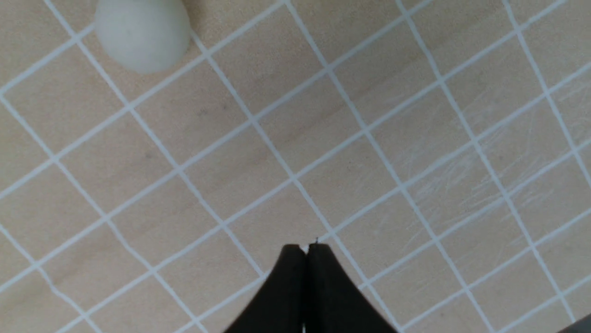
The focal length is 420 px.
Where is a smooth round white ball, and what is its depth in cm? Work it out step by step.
Location: (142, 27)
Endpoints: (97, 37), (190, 37)
Size in the image = 190 - 97 = 93 px
Physical size ≈ 3.7 cm
Distance from the camera = focal length * physical size / size in the image = 420 * 3.7 / 93 = 16.7 cm
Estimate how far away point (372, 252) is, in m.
0.241
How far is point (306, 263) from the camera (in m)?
0.102
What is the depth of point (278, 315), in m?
0.079
